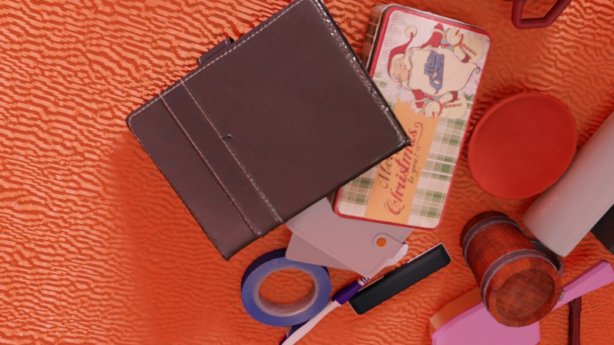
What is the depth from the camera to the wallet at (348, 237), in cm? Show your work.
Edges: (285, 223), (395, 263)
Real size across the line of sight ~ 12.0 cm
Apparent size = sqrt((395 - 285)**2 + (263 - 223)**2) = 117 px
Focal length ~ 710 px
Distance = focal length * real size / apparent size = 710 * 12.0 / 117 = 72.8 cm
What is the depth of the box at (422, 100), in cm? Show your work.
Edges: (434, 14), (380, 222)
Real size across the line of sight ~ 20.5 cm
Apparent size = sqrt((434 - 380)**2 + (222 - 14)**2) = 215 px
Distance = focal length * real size / apparent size = 710 * 20.5 / 215 = 67.7 cm
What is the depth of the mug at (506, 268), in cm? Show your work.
Edges: (506, 215), (506, 326)
Real size across the line of sight ~ 12.0 cm
Apparent size = 326 - 215 = 111 px
Distance = focal length * real size / apparent size = 710 * 12.0 / 111 = 76.8 cm
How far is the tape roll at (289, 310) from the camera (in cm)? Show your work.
Edges: (240, 287), (331, 287)
Real size across the line of sight ~ 9.7 cm
Apparent size = 331 - 240 = 91 px
Distance = focal length * real size / apparent size = 710 * 9.7 / 91 = 75.7 cm
